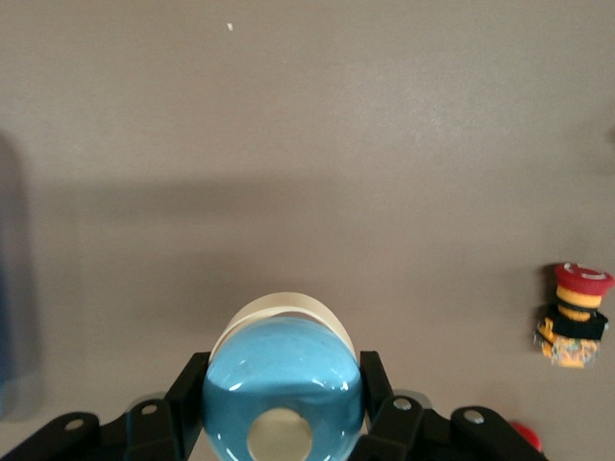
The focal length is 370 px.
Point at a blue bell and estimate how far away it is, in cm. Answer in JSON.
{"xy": [283, 390], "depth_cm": 11.4}
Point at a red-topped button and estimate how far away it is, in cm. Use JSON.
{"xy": [575, 314], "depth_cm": 28.5}
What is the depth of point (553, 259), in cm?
30.2
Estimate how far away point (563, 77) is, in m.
0.273
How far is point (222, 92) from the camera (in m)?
0.278
